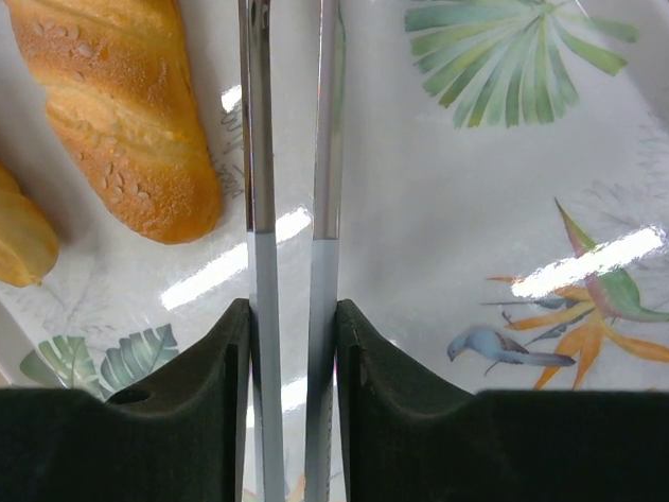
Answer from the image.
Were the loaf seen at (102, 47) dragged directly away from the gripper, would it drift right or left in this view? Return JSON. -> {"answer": "left"}
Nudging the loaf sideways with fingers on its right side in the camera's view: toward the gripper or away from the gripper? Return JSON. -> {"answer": "away from the gripper"}
